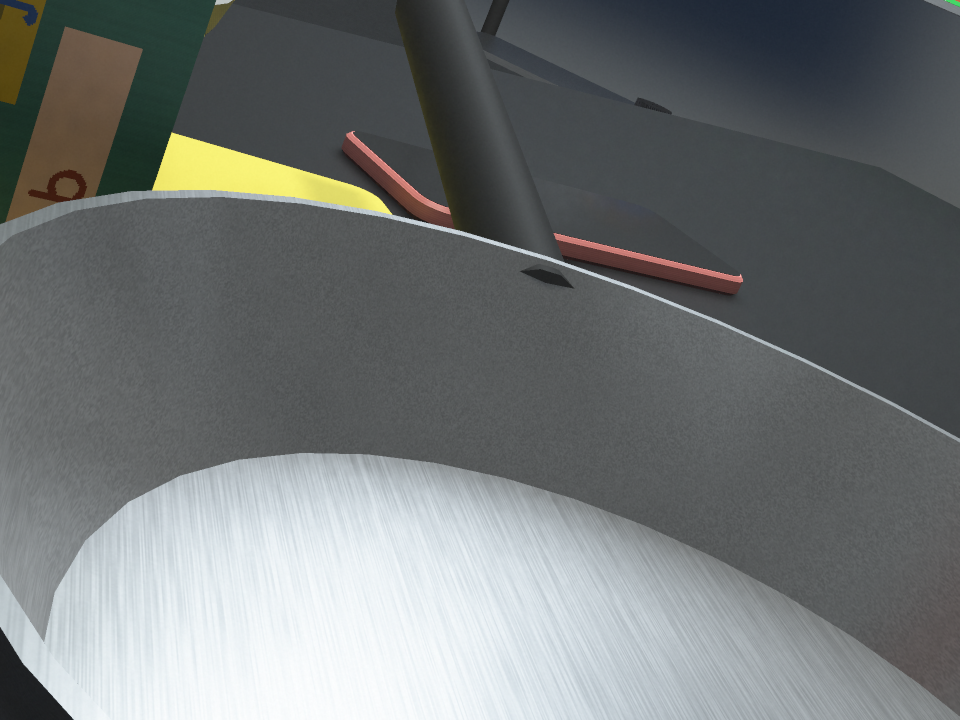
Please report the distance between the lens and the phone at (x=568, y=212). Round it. ~55 centimeters
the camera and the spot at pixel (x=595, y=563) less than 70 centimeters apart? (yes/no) Yes
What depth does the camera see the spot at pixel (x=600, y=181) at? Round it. ~68 centimeters
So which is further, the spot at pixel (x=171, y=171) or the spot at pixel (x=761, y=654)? The spot at pixel (x=171, y=171)
